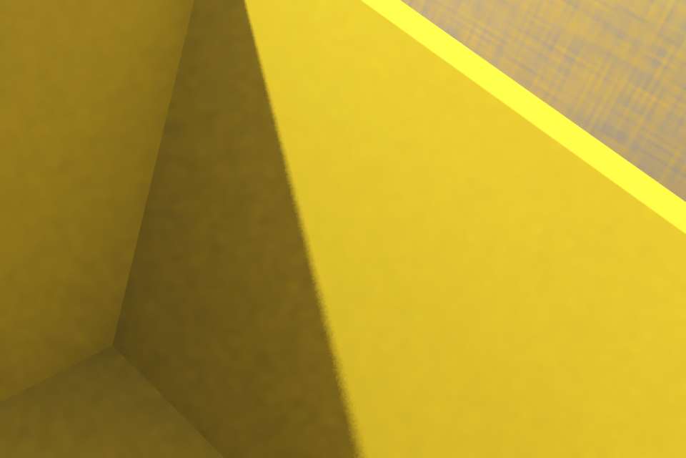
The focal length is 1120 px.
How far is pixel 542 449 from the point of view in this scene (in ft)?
0.89

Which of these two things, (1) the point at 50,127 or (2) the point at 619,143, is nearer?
(1) the point at 50,127

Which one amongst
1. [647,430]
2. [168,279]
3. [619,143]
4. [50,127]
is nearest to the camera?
[647,430]

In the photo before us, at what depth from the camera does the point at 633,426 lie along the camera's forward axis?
250mm

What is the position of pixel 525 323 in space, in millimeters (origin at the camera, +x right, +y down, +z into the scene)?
(43, 22, 261)

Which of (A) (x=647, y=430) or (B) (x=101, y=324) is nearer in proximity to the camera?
(A) (x=647, y=430)

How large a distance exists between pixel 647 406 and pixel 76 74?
0.16 metres

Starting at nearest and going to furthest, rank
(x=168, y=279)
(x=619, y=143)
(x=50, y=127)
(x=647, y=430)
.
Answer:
(x=647, y=430), (x=50, y=127), (x=168, y=279), (x=619, y=143)

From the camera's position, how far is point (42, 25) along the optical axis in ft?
0.86

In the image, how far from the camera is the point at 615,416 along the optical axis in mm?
253

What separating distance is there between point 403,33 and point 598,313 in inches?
3.03

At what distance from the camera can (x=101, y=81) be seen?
291mm

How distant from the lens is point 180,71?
0.31 m

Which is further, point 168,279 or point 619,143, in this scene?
point 619,143

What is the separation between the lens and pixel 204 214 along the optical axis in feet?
1.07

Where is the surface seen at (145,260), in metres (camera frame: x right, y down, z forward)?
(-0.063, 0.010, 0.353)

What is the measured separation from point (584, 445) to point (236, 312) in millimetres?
115

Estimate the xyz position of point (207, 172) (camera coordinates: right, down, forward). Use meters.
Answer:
(-0.039, -0.016, 0.319)

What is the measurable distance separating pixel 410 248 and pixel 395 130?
0.03 metres

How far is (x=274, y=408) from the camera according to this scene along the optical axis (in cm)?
33.5

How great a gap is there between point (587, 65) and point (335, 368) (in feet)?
1.45

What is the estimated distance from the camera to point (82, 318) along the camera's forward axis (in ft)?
1.17

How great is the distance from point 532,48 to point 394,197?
18.39 inches
